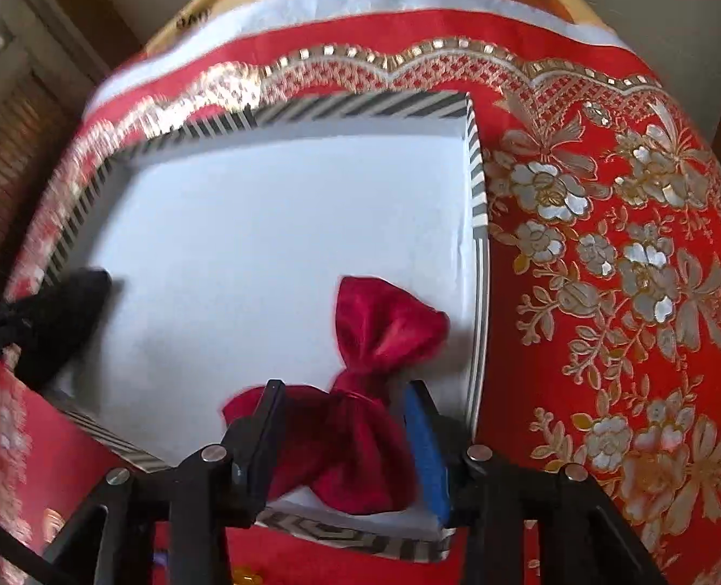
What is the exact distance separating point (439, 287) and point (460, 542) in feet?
0.393

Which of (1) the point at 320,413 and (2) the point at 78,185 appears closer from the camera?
(1) the point at 320,413

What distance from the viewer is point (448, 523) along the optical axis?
0.209ft

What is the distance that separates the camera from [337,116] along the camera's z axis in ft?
0.646

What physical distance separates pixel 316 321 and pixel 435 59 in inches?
8.32

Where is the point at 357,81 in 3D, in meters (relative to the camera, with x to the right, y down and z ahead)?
(0.000, -0.162, 0.218)

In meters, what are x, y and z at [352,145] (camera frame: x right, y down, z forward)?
(-0.005, -0.098, 0.206)

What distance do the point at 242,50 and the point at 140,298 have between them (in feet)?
0.783

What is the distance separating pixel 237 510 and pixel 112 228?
0.285 metres

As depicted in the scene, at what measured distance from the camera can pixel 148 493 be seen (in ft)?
0.193

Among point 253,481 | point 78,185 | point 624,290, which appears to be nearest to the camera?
point 253,481

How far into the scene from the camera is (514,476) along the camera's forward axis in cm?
6.9

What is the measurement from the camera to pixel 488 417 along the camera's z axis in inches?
5.16

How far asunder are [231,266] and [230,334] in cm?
4.3

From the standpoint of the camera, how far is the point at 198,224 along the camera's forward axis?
208 millimetres

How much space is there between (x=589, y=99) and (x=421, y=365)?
0.240 metres

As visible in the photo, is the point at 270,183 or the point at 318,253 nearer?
the point at 318,253

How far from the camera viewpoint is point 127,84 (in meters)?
0.284

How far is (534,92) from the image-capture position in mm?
187

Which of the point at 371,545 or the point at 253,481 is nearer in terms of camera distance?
the point at 253,481

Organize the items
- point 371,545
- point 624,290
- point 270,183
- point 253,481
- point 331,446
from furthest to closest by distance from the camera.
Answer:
point 270,183, point 624,290, point 331,446, point 371,545, point 253,481

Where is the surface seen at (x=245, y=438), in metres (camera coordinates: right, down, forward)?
(-0.031, 0.040, 0.081)

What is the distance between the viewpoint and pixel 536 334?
0.463ft
